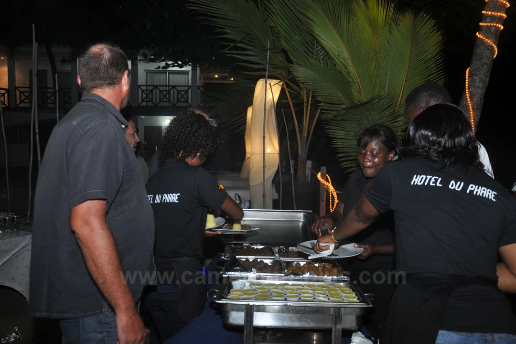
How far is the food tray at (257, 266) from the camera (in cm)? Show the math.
Edge pixels: (224, 266), (283, 267)
True size ≈ 35.8 cm
Size in pixels = √((283 - 224)² + (267 - 266)²) = 59 px
Focal length ≈ 450 px
Depth = focal length × true size / size in pixels = 450 × 35.8 / 59 = 273.1 cm
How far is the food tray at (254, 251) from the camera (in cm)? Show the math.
Edge pixels: (226, 250), (274, 252)
True size ≈ 34.2 cm
Size in pixels = √((274 - 226)² + (252 - 250)²) = 48 px
Depth = focal length × true size / size in pixels = 450 × 34.2 / 48 = 320.6 cm
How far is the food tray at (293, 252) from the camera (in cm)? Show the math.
Edge pixels: (276, 252), (308, 254)
True size ≈ 22.2 cm
Size in pixels = √((308 - 276)² + (254 - 252)²) = 32 px
Depth = focal length × true size / size in pixels = 450 × 22.2 / 32 = 312.2 cm
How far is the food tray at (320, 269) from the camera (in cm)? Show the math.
Edge pixels: (284, 267), (348, 272)
True size ≈ 37.1 cm
Size in pixels = √((348 - 284)² + (272 - 267)²) = 64 px
Depth = focal length × true size / size in pixels = 450 × 37.1 / 64 = 260.9 cm
